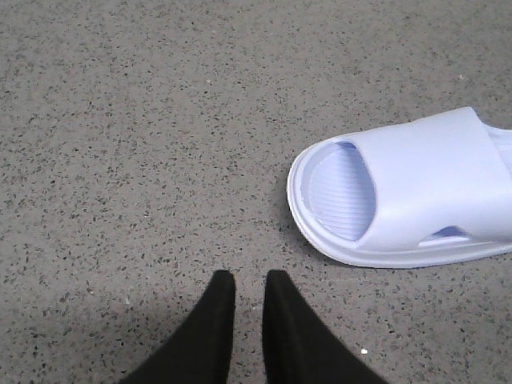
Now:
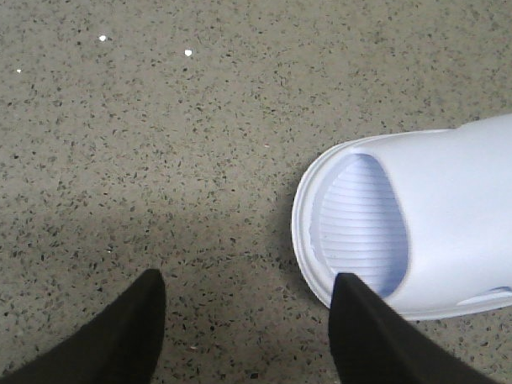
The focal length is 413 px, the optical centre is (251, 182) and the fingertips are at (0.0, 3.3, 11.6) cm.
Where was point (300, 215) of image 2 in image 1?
[293, 181]
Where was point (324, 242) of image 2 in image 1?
[312, 201]
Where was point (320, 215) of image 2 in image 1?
[309, 183]
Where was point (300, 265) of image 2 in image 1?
[294, 215]
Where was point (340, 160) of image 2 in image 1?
[324, 146]
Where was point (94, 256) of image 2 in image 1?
[134, 219]
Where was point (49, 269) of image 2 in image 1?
[99, 227]
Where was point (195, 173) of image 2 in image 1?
[213, 162]
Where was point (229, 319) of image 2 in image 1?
[239, 266]
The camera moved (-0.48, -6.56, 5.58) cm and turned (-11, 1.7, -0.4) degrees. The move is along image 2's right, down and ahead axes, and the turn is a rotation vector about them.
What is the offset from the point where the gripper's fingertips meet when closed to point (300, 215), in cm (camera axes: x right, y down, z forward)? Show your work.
Same point in image 1: (293, 181)
Lens distortion: small
With the camera's turn undone = (293, 181) rotated by (11, -1.7, 0.4) degrees = (282, 101)
Parallax in y = 101 - 215 = -114 px
Pixels from centre = 101 - 182 = -81 px
Depth = (focal length * move down - pixels from centre * move ahead) / parallax = (413 * (-6.56) - (-81) * 5.58) / (-114) = (-2709.28 - (-451.98)) / (-114) = -2257.3 / (-114) = 19.8 cm
Right of the camera = (x - centre x) * depth / focal length = (300 - 251) * 19.8 / 413 = 2.3 cm
Down from the camera = (y - centre y) * depth / focal length = (215 - 182) * 19.8 / 413 = 1.6 cm
From the fingertips = (right, down, depth) - fingertips = (2.3, 1.6, 19.8) - (0.0, 3.3, 11.6) = (2.3, -1.7, 8.2) cm
Between the fingers? no
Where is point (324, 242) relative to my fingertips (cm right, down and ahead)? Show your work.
Same point in image 1: (312, 201)
Lens distortion: small
With the camera's turn undone = (312, 201) rotated by (11, -1.7, 0.4) degrees = (300, 122)
Parallax in y = 122 - 242 = -120 px
Pixels from centre = 122 - 182 = -60 px
Depth = (focal length * move down - pixels from centre * move ahead) / parallax = (413 * (-6.56) - (-60) * 5.58) / (-120) = (-2709.28 - (-334.8)) / (-120) = -2374.48 / (-120) = 19.8 cm
Right of the camera = (x - centre x) * depth / focal length = (324 - 251) * 19.8 / 413 = 3.5 cm
Down from the camera = (y - centre y) * depth / focal length = (242 - 182) * 19.8 / 413 = 2.9 cm
From the fingertips = (right, down, depth) - fingertips = (3.5, 2.9, 19.8) - (0.0, 3.3, 11.6) = (3.5, -0.4, 8.2) cm
Between the fingers? no
